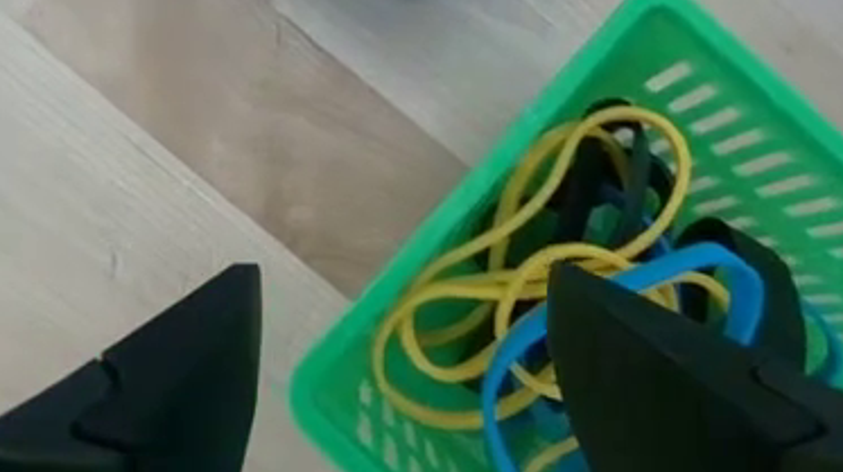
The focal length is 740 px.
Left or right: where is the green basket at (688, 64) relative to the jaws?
I'm going with right.
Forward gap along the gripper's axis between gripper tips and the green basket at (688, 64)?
That'd be 5.7 centimeters.
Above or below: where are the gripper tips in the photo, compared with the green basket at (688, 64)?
In the photo, the gripper tips are below the green basket at (688, 64).
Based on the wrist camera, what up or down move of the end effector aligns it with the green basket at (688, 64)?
I'd say 2.3 centimeters up.
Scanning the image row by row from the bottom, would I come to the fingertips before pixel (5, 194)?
Yes.
